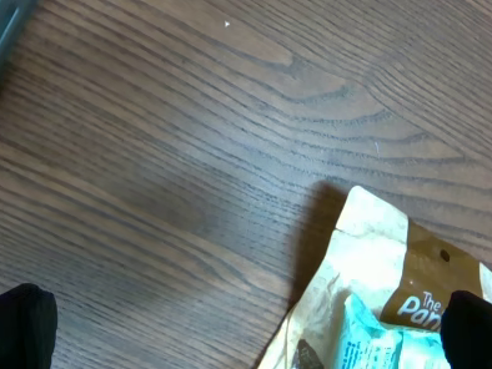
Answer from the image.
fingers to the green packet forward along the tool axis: 2.6 inches
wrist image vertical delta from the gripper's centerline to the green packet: Down: 3.9 inches
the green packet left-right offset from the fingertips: Right: 2.8 inches
